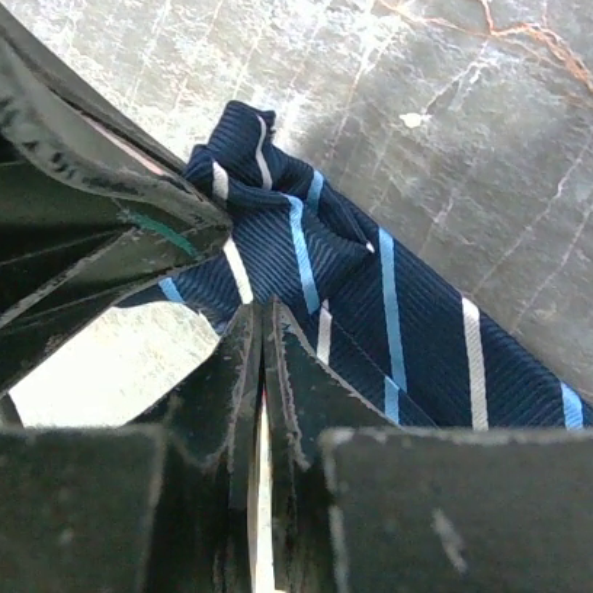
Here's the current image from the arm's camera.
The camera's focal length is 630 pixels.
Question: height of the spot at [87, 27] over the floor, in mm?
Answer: It's 0 mm up.

